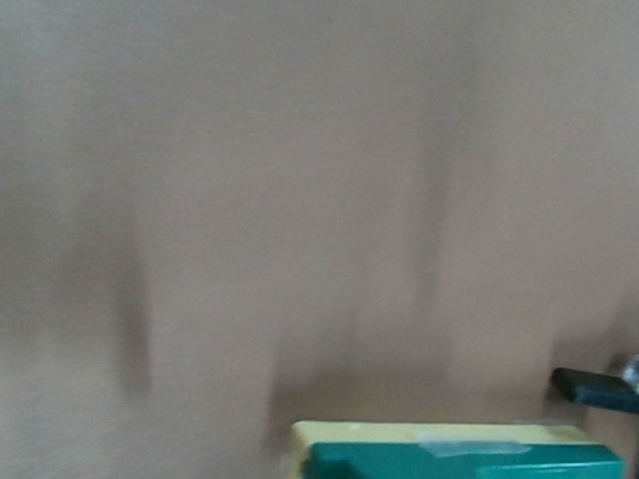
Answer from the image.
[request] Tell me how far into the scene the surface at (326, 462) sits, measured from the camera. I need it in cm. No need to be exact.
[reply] 18
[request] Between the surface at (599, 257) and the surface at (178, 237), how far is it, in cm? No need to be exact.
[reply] 16
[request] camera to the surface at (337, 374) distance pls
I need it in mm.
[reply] 207
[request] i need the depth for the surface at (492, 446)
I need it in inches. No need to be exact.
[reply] 8
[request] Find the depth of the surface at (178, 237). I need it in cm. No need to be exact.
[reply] 18
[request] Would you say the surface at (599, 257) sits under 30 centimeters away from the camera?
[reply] Yes
